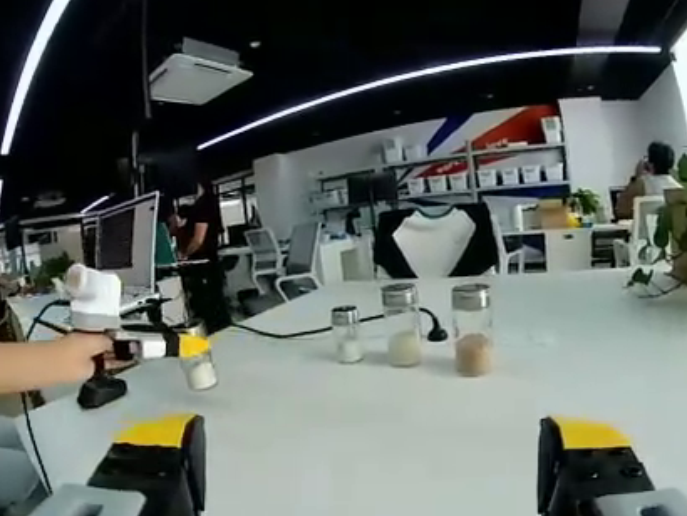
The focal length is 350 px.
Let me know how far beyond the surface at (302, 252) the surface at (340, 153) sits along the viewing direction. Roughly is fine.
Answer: About 3.3 metres
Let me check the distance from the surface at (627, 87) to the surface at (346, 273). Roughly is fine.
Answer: About 4.7 metres
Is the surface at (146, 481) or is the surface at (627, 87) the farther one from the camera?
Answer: The surface at (627, 87)
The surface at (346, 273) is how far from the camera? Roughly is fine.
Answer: About 4.0 metres
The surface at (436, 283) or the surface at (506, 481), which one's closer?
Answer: The surface at (506, 481)
